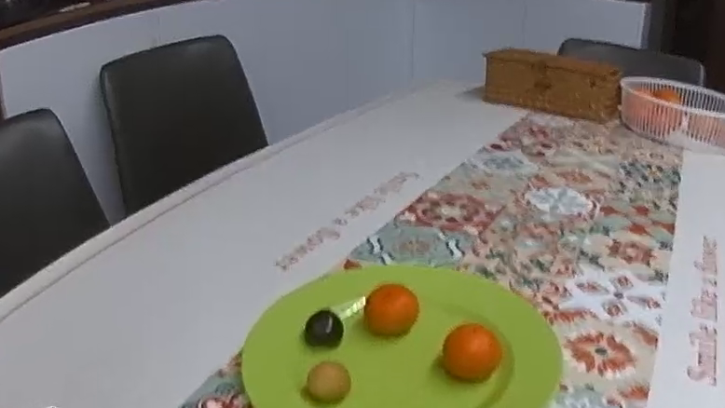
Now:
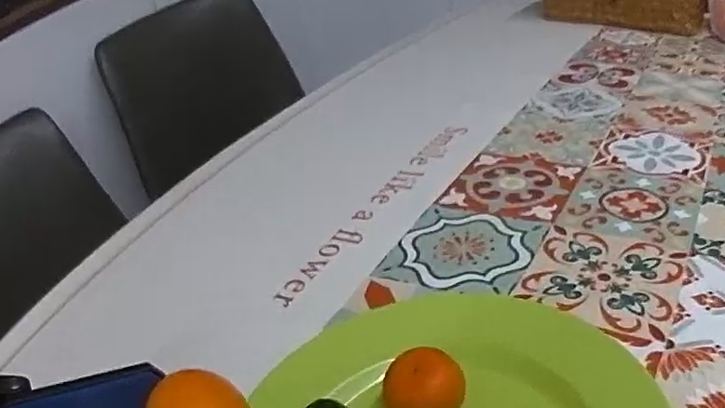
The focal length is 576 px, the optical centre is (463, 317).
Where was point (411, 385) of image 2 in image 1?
[384, 303]
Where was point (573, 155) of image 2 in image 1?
[497, 197]
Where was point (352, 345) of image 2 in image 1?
[334, 292]
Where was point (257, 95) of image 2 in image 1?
[230, 139]
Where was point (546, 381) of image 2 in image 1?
[471, 315]
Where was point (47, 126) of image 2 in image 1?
[55, 126]
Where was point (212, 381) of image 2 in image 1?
moved
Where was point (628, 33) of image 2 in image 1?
[551, 116]
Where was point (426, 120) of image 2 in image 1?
[386, 166]
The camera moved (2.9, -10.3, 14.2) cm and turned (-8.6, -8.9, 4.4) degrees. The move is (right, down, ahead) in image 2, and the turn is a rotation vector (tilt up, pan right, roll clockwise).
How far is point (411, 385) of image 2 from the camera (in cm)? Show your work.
In image 1: (384, 303)
Lens distortion: small
Without the rotation = (384, 303) rotated by (8.6, 8.9, -4.4) degrees = (469, 219)
Shift in y = 219 - 385 = -166 px
Pixels from centre = 219 - 317 = -98 px
Depth = (focal length · move down - pixels from centre · move ahead) / shift = (576 · (-10.3) - (-98) · 14.2) / (-166) = (-5932.8 - (-1391.6)) / (-166) = -4541.2 / (-166) = 27.4 cm
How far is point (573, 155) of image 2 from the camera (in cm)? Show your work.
In image 1: (497, 197)
Lens distortion: too large to triangulate
Depth by eye ≈ 48.7 cm
